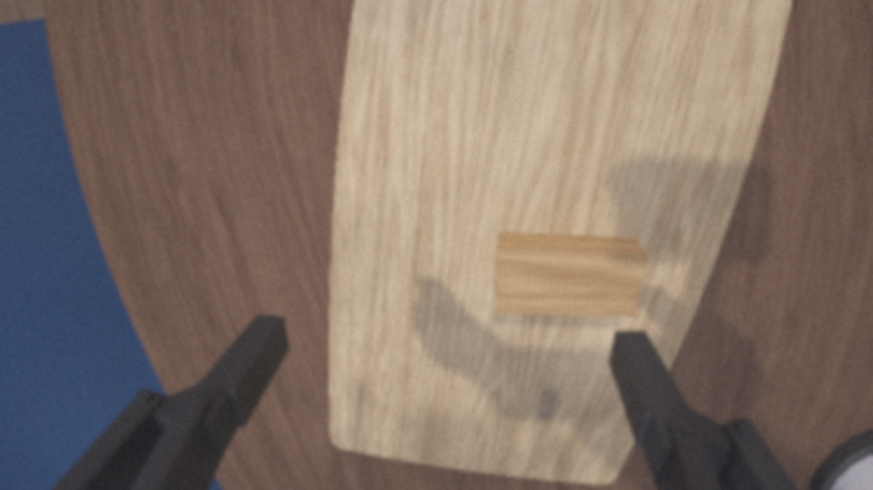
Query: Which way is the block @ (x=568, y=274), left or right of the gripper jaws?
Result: right
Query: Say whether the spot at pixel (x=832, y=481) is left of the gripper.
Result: nope
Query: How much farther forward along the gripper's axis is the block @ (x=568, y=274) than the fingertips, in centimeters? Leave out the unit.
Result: 10.0
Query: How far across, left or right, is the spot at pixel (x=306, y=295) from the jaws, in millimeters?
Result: left: 95
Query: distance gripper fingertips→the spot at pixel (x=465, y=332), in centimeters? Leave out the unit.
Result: 14.4
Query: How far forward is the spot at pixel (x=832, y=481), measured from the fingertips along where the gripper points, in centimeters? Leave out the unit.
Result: 10.4
